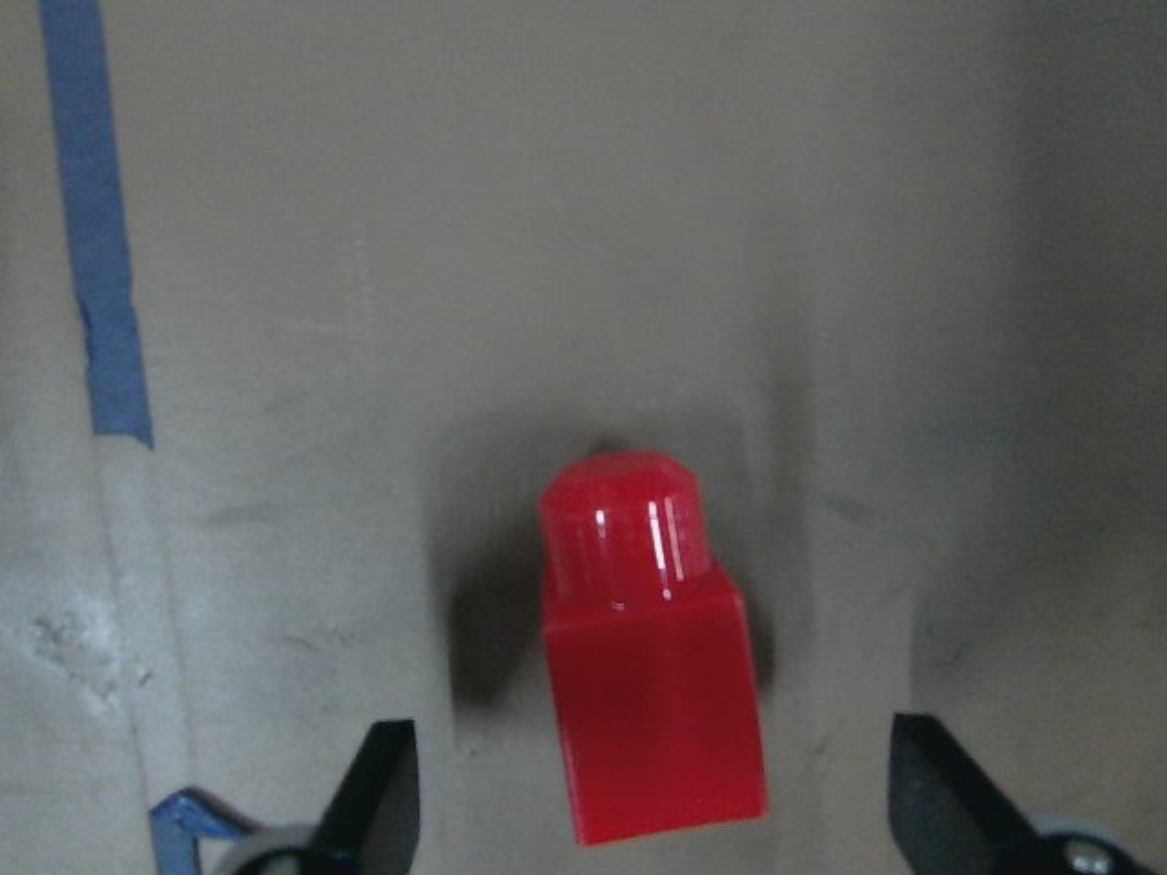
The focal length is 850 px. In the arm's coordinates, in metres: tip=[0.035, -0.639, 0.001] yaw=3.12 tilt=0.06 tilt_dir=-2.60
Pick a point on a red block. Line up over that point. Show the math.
Red block: at (646, 638)
Going straight down, the gripper lands at: (649, 742)
Offset right in the image ≈ -0.003 m
Offset up in the image ≈ 0.029 m
Image right, in the arm's axes = (cos(yaw), sin(yaw)) = (cos(3.12), sin(3.12)) = (-1.000, 0.022)
Image up, in the arm's axes = (-sin(yaw), cos(yaw)) = (-0.022, -1.000)
Move = offset right · image right + offset up · image up = -0.003 · (-1.000, 0.022) + 0.029 · (-0.022, -1.000) = (0.002, -0.029) m
Goal = tip + move = (0.035, -0.639) + (0.002, -0.029) = (0.037, -0.668) m
Length of the move = √(0.002² + (-0.029)²) = 0.029 m
Lined up to begin with (within 0.02 m)? 0.029 ≥ 0.02, so no
